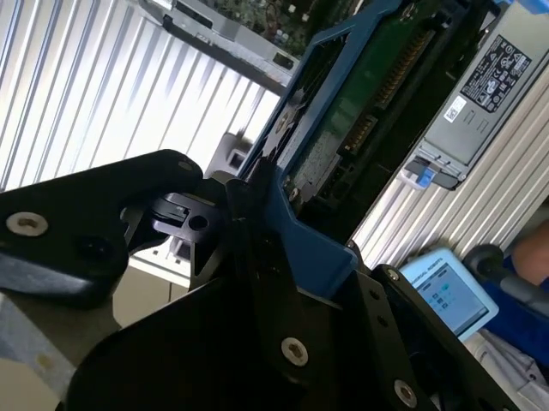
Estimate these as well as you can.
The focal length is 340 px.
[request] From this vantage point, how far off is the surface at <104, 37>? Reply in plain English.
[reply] About 45.4 cm from the camera.
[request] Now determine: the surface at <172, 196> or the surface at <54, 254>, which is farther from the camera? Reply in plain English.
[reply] The surface at <172, 196> is more distant.
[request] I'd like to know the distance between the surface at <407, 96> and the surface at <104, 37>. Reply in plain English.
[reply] 47.6 cm or so.
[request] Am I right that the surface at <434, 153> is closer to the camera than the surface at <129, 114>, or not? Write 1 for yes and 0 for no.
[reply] 1
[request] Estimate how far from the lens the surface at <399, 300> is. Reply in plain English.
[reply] Depth: 11.3 cm.
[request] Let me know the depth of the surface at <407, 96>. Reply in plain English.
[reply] Looks like 11.2 cm.
